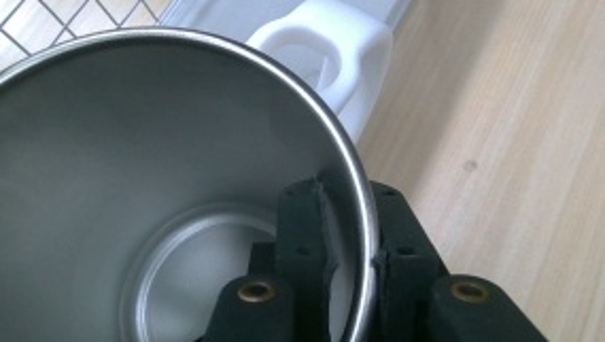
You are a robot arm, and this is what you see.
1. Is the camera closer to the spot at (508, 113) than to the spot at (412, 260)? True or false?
False.
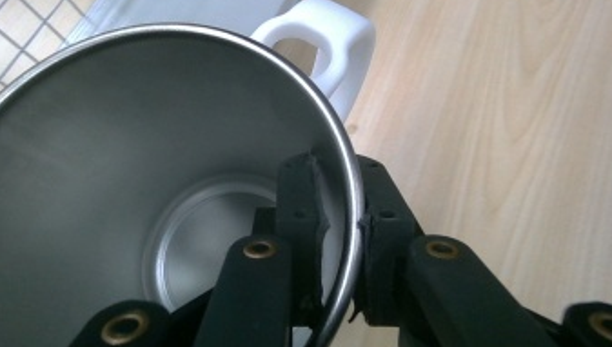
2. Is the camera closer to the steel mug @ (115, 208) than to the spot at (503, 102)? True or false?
True.
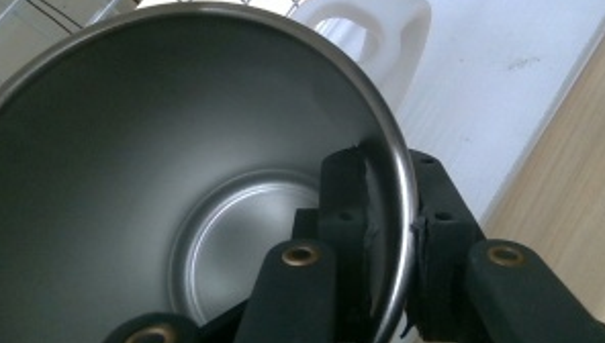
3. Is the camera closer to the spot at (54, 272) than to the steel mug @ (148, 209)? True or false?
True.
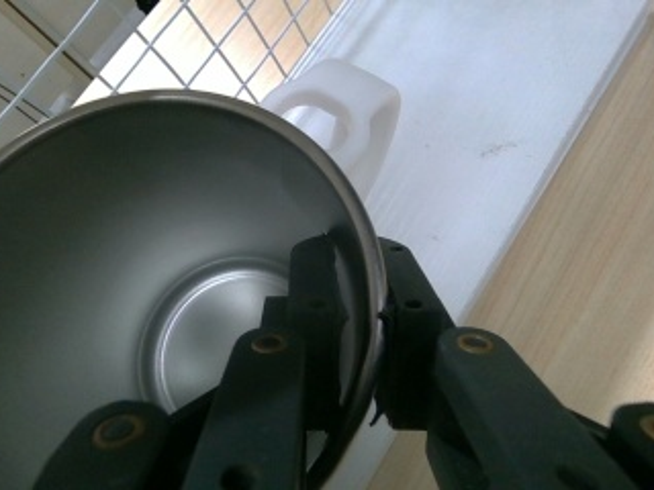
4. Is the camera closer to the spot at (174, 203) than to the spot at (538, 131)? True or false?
True.
